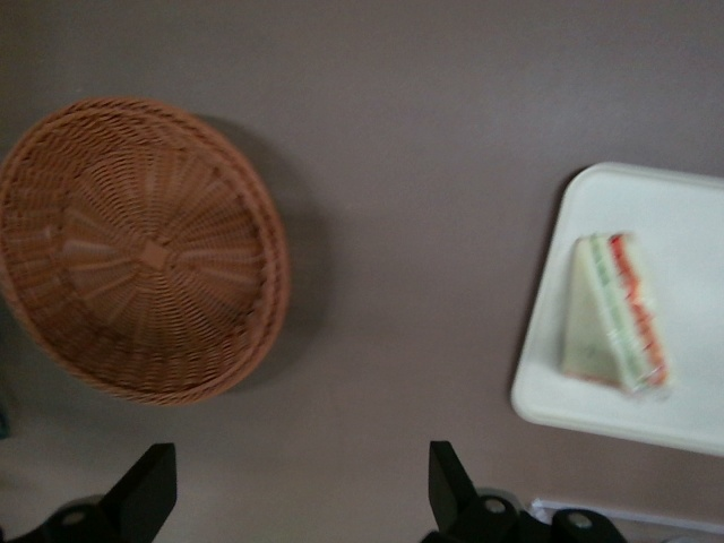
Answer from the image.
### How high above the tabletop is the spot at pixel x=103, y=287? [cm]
1.7 centimetres

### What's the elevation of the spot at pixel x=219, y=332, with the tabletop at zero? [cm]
2.0 centimetres

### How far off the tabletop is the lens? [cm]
42.8 centimetres

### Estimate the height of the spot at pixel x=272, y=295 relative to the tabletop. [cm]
5.2 centimetres

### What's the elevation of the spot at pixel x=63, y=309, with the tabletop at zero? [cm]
3.3 centimetres

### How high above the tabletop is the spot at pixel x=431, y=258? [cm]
0.0 centimetres

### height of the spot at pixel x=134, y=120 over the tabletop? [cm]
3.9 centimetres

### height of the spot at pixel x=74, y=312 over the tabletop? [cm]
2.9 centimetres

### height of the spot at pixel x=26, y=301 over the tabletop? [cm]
5.2 centimetres

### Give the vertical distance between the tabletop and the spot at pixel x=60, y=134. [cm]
4.7 centimetres

